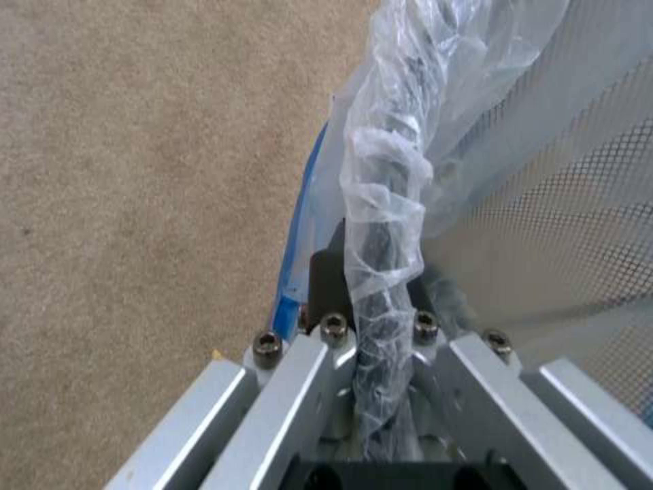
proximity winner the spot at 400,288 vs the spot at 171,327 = The spot at 400,288.
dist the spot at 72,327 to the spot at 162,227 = 12 cm.
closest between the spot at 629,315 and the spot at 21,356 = The spot at 629,315.
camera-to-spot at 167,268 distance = 37 cm.
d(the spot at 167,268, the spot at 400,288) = 34 cm.
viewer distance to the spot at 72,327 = 34 cm.
